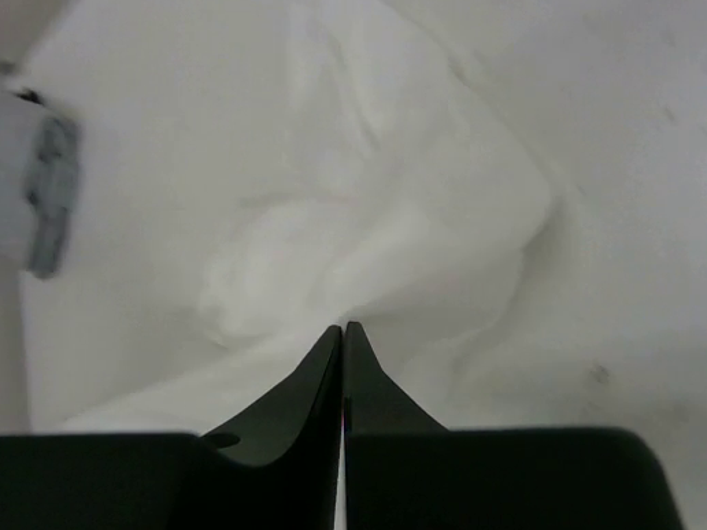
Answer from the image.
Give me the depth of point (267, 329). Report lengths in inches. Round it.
Estimated at 14 inches.
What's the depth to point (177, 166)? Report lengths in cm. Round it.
About 45 centimetres from the camera.
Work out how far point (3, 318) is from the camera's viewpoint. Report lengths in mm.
It's about 757 millimetres away.
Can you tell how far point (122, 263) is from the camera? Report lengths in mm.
Approximately 518 millimetres.
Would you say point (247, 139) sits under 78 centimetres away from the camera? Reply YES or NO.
YES
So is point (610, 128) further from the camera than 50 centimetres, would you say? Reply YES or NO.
NO
